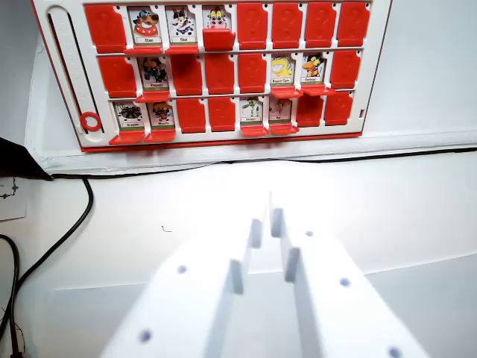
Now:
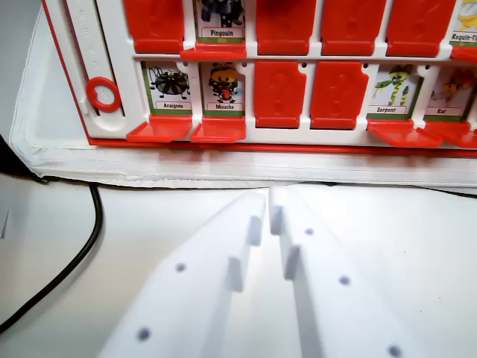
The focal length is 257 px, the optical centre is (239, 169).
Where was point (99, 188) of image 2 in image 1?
[88, 179]
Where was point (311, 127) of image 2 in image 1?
[212, 131]
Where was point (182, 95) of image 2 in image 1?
[138, 118]
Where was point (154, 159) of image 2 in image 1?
[123, 157]
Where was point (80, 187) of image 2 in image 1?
[76, 180]
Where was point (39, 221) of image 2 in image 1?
[50, 203]
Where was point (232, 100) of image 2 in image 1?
[167, 119]
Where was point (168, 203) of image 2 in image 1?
[134, 183]
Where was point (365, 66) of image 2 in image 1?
[232, 98]
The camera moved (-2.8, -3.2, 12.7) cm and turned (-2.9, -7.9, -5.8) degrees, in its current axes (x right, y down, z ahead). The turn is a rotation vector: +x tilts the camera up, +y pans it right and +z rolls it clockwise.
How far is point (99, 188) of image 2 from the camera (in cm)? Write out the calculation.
In image 1: (88, 179)
Lens distortion: small
With the camera's turn undone = (88, 179) rotated by (2.9, 7.9, 5.8) degrees = (133, 153)
Parallax in y = 153 - 188 = -35 px
Pixels from centre = 153 - 169 = -16 px
Depth = (focal length × move down - pixels from centre × move ahead) / parallax = (257 × (-3.2) - (-16) × 12.7) / (-35) = (-822.4 - (-203.2)) / (-35) = -619.2 / (-35) = 17.7 cm
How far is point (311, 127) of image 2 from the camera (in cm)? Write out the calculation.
In image 1: (212, 131)
Lens distortion: small
With the camera's turn undone = (212, 131) rotated by (2.9, 7.9, 5.8) degrees = (252, 117)
Parallax in x = 252 - 311 = -59 px
Pixels from centre = 252 - 239 = 13 px
Depth = (focal length × move right - pixels from centre × move ahead) / parallax = (257 × (-2.8) - 13 × 12.7) / (-59) = (-719.6 - 165.1) / (-59) = -884.7 / (-59) = 15.0 cm
